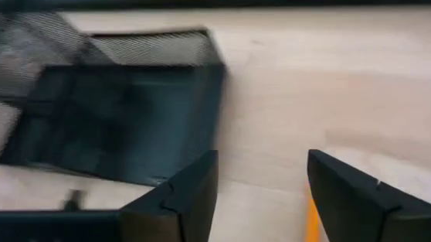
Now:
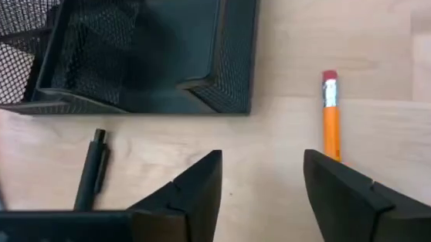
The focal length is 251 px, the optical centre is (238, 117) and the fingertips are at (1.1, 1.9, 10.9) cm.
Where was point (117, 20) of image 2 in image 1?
[103, 94]
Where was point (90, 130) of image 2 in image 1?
[61, 186]
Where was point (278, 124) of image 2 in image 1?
[229, 203]
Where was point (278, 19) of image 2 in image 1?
[237, 117]
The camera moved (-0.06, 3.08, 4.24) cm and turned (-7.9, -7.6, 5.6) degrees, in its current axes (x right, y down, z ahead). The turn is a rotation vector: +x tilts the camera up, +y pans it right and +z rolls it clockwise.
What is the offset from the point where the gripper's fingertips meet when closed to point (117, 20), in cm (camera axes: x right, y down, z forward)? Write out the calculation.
In image 1: (103, 94)
Lens distortion: small
With the camera's turn undone = (103, 94) rotated by (7.9, 7.6, -5.6) degrees = (138, 72)
Disparity in y = 72 - 20 = 52 px
Pixels from centre = 72 - 117 = -45 px
Depth = (focal length * move down - pixels from centre * move ahead) / disparity = (251 * 3.08 - (-45) * 4.24) / 52 = (773.08 - (-190.8)) / 52 = 963.88 / 52 = 18.5 cm
Right of the camera = (x - centre x) * depth / focal length = (117 - 238) * 18.5 / 251 = -8.9 cm
Down from the camera = (y - centre y) * depth / focal length = (20 - 117) * 18.5 / 251 = -7.1 cm
From the fingertips = (right, down, depth) - fingertips = (-8.9, -7.1, 18.5) - (1.1, 1.9, 10.9) = (-10.0, -9.0, 7.6) cm
If I closed now, would that point be between the fingertips? no
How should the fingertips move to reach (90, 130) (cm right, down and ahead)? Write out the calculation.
In image 1: (61, 186)
Lens distortion: small
With the camera's turn undone = (61, 186) rotated by (7.9, 7.6, -5.6) degrees = (116, 160)
Disparity in y = 160 - 130 = 30 px
Pixels from centre = 160 - 117 = 43 px
Depth = (focal length * move down - pixels from centre * move ahead) / disparity = (251 * 3.08 - 43 * 4.24) / 30 = (773.08 - 182.32) / 30 = 590.76 / 30 = 19.7 cm
Right of the camera = (x - centre x) * depth / focal length = (90 - 238) * 19.7 / 251 = -11.6 cm
Down from the camera = (y - centre y) * depth / focal length = (130 - 117) * 19.7 / 251 = 1.0 cm
From the fingertips = (right, down, depth) - fingertips = (-11.6, 1.0, 19.7) - (1.1, 1.9, 10.9) = (-12.7, -0.9, 8.8) cm
If I closed now, would that point be between the fingertips? no
